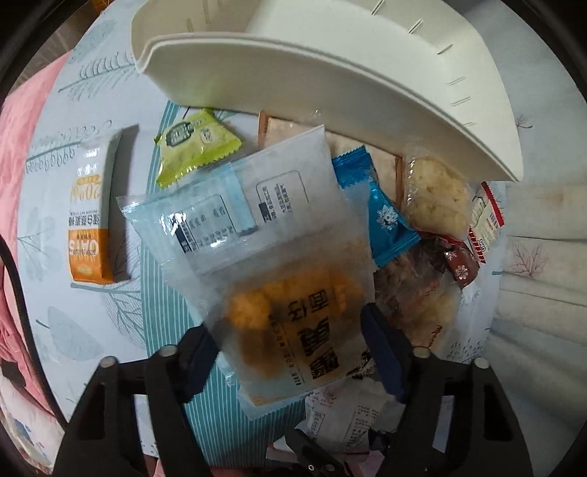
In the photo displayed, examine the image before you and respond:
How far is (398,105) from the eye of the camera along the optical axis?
96 millimetres

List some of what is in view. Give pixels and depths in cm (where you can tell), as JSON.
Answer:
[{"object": "orange-biscuit packet", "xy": [294, 312]}, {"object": "empty white bin", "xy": [367, 73], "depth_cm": 7.8}, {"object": "oat bar", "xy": [90, 220]}]

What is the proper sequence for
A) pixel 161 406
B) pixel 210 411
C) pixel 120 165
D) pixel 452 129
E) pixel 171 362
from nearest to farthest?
pixel 161 406, pixel 171 362, pixel 452 129, pixel 120 165, pixel 210 411

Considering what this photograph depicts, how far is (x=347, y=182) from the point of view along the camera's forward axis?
123 millimetres

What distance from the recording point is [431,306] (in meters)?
0.156

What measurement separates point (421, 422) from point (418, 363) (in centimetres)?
2.7

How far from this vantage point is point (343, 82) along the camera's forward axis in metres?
0.090

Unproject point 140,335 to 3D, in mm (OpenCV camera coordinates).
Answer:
(-120, 68, 140)

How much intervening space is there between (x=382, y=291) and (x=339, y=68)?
0.134 m

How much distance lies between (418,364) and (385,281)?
0.080m

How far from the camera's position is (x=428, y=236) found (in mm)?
155

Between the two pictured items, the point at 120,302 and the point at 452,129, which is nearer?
the point at 452,129

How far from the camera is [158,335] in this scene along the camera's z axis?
0.143 meters

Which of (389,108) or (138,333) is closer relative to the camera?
(389,108)

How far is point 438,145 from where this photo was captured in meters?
0.123

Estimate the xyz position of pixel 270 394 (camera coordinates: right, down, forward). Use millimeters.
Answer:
(-12, 80, 106)

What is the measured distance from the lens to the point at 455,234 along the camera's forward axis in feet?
0.522

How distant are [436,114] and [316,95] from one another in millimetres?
70
